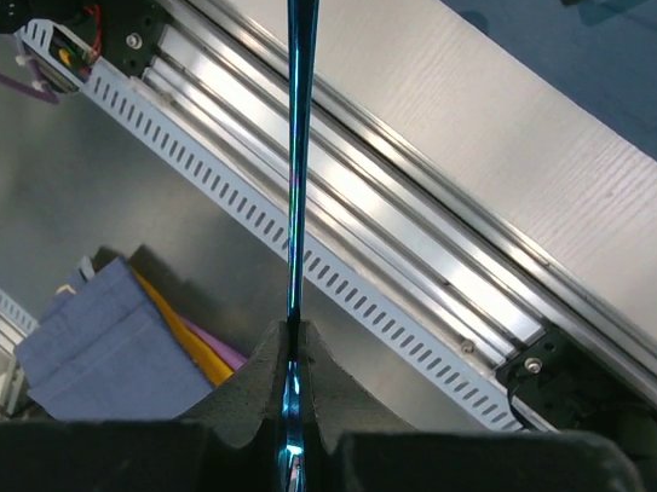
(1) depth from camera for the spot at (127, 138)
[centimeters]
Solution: 46.3 cm
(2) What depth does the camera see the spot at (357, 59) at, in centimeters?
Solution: 36.5 cm
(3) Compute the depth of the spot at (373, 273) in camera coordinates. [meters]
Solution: 0.426 m
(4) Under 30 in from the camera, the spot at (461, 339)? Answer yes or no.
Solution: Yes
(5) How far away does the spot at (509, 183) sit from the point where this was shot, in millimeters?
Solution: 361 mm
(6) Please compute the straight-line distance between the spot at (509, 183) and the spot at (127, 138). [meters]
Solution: 0.355 m
